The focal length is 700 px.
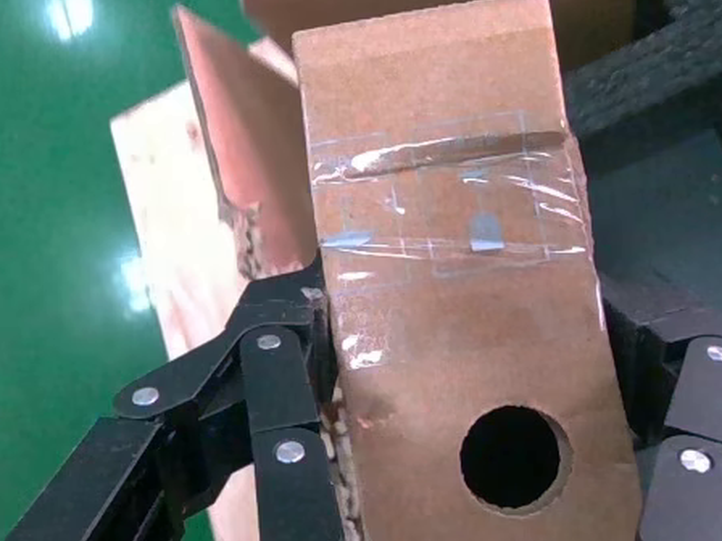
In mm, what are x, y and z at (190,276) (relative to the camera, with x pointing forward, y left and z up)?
(509, 121, -4)

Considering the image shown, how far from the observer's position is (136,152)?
21.04 inches

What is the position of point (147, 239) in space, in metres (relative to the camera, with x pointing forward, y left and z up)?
(0.524, 0.157, 0.024)

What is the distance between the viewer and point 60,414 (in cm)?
54.0

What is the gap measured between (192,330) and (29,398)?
0.497 feet

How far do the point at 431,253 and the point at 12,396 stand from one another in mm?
513

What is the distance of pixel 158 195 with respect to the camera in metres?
0.525

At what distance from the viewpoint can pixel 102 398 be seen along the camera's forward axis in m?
0.529

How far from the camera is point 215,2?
52.8cm

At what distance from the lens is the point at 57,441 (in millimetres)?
539

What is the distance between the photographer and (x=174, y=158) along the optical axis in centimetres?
52.3

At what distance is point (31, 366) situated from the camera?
55.2 cm

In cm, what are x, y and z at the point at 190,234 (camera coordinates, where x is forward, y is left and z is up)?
(51.2, 12.2, 2.7)

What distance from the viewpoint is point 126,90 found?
0.546 meters

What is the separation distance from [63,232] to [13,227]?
0.049 m

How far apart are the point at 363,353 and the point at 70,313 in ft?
1.515
